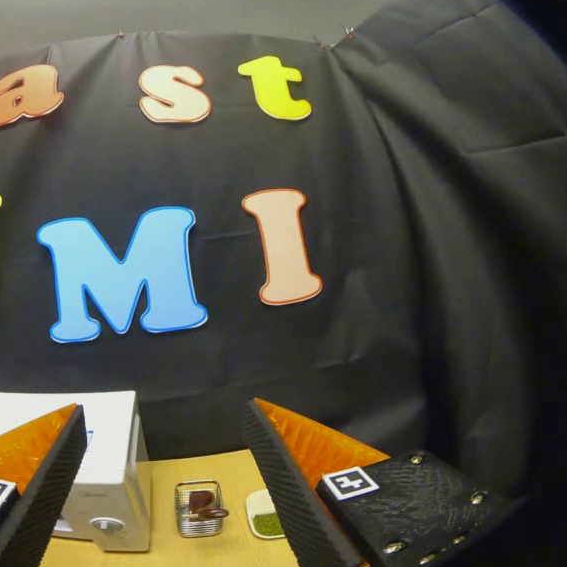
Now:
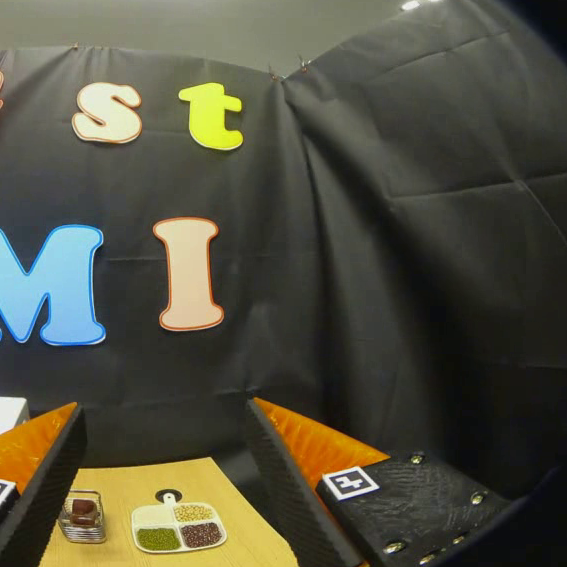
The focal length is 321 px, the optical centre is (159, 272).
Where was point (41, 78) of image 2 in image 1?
[95, 68]
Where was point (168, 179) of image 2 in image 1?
[247, 153]
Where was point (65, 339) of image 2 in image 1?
[166, 325]
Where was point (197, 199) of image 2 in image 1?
[280, 170]
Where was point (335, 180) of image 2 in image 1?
[407, 141]
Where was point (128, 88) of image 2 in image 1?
[186, 68]
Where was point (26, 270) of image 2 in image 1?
[120, 258]
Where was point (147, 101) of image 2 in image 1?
[209, 79]
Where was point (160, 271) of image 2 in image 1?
[254, 246]
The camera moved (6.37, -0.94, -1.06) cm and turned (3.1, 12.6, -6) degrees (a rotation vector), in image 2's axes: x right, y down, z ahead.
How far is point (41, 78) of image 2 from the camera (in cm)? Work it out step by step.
Match in image 1: (95, 68)
Lens distortion: too large to triangulate
Depth by eye ≈ 70.5 cm
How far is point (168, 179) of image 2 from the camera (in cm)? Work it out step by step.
Match in image 1: (247, 153)
Lens distortion: too large to triangulate
Depth by eye ≈ 78.4 cm
